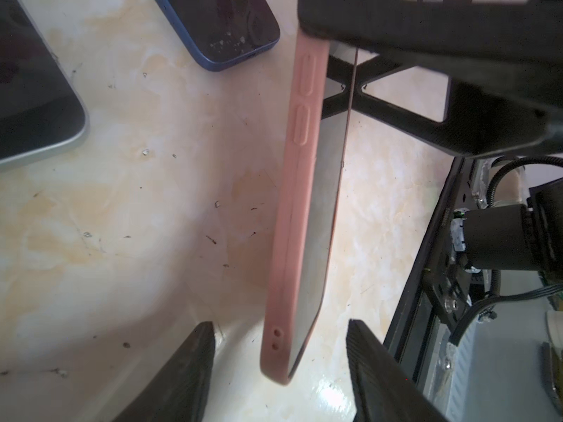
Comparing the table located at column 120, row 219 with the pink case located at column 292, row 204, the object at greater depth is the table.
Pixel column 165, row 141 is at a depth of 4 in.
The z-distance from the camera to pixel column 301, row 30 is 3 in.
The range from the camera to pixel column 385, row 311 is 8 in.
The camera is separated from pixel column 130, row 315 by 4 in.
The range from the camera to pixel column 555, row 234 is 8 in.
